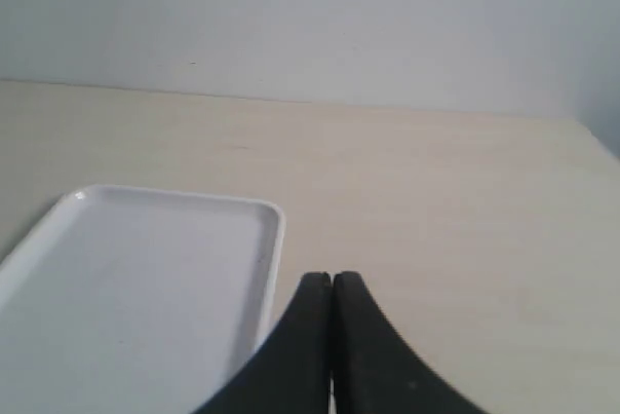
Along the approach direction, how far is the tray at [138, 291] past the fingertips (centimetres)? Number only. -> 21.7
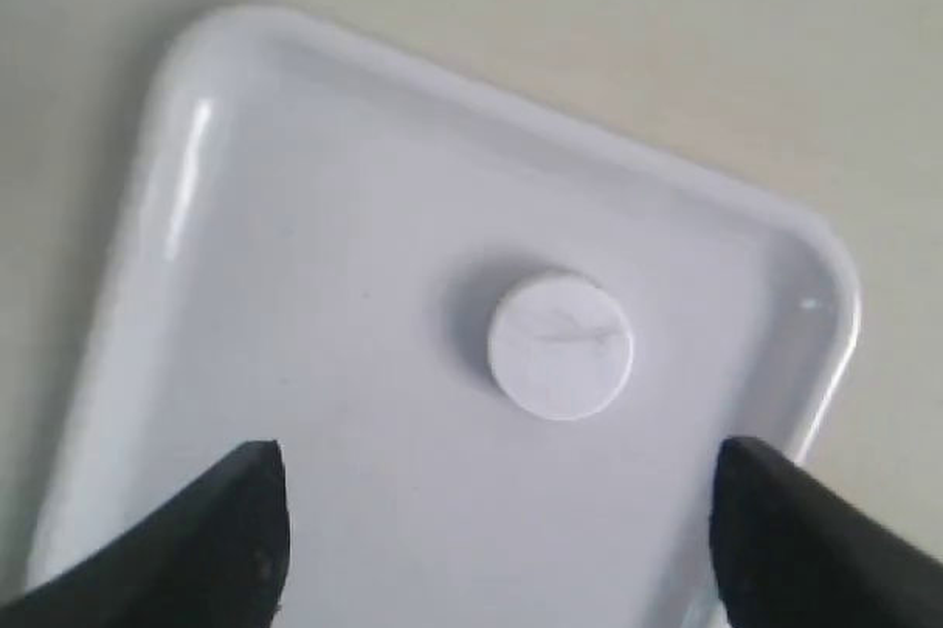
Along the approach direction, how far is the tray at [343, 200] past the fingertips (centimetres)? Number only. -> 10.8
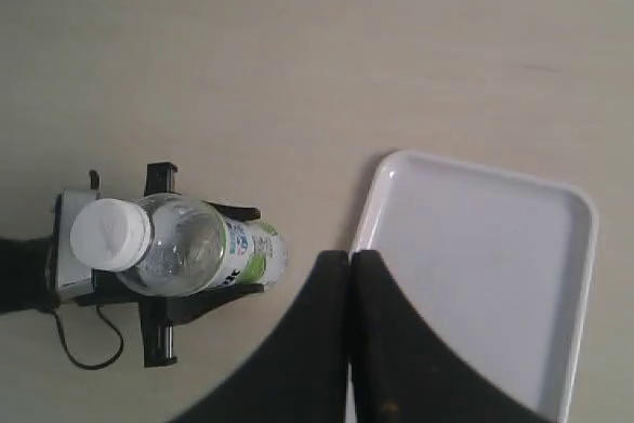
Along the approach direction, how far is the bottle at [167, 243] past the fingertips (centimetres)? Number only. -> 17.9
